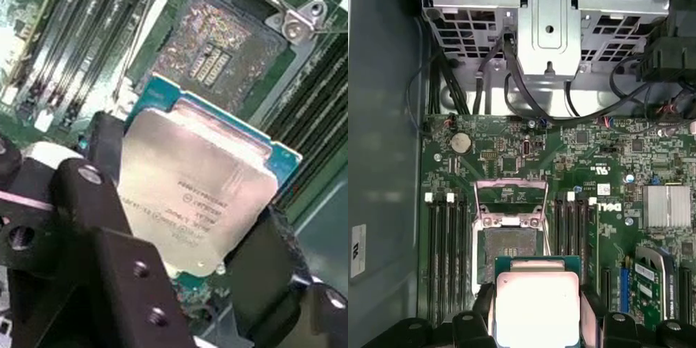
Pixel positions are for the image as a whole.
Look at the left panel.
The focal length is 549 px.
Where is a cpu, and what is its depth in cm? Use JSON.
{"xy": [201, 186], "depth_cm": 14.3}
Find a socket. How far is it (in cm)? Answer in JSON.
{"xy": [220, 41], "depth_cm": 25.8}
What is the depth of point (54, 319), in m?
0.091
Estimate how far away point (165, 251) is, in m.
0.154
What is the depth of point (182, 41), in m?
0.259
